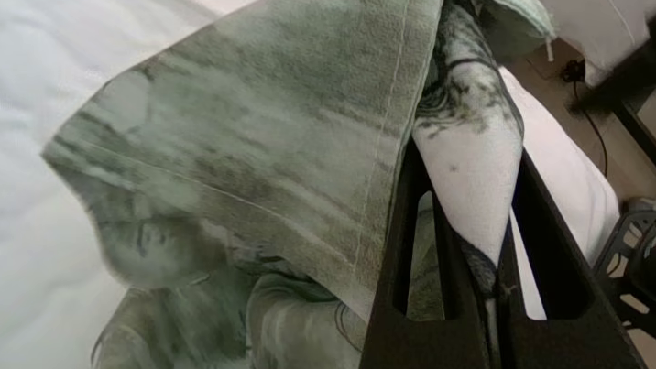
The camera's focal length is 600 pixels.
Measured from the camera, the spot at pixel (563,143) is 65 centimeters away.
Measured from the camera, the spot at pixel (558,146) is 65 centimeters away.
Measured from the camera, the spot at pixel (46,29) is 51 centimeters away.
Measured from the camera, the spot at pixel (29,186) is 48 centimeters away.
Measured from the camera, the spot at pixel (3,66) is 49 centimeters away.
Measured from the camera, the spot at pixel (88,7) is 52 centimeters away.
